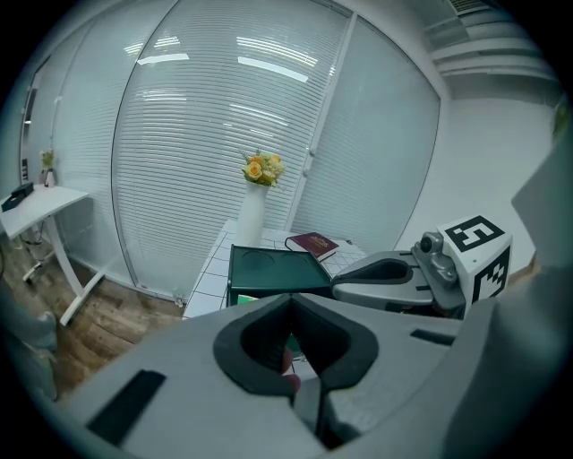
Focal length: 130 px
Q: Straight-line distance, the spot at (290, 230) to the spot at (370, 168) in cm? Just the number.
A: 63.3
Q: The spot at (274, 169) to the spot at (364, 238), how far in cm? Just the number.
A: 86.8
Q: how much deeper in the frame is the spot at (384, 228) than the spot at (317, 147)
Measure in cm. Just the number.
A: 32.2
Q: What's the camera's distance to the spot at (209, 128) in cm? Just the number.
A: 48.9
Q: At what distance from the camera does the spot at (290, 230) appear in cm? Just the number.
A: 78.9
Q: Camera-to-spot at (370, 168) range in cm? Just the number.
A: 72.8
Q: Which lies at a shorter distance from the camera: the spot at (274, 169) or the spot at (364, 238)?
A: spot at (274, 169)
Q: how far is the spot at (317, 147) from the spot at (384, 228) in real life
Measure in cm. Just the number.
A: 81.5
